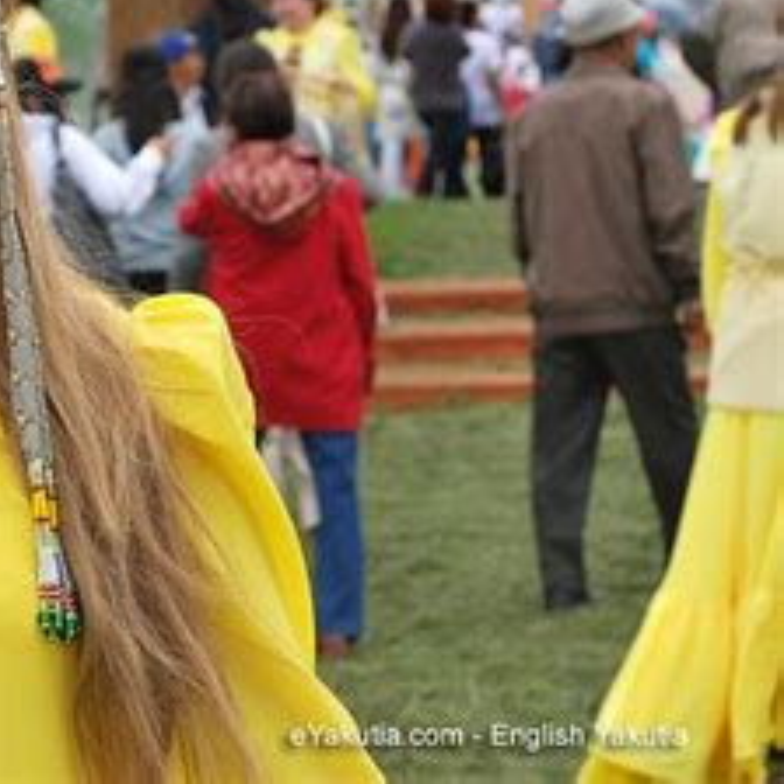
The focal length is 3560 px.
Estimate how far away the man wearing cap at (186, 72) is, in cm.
1246.9
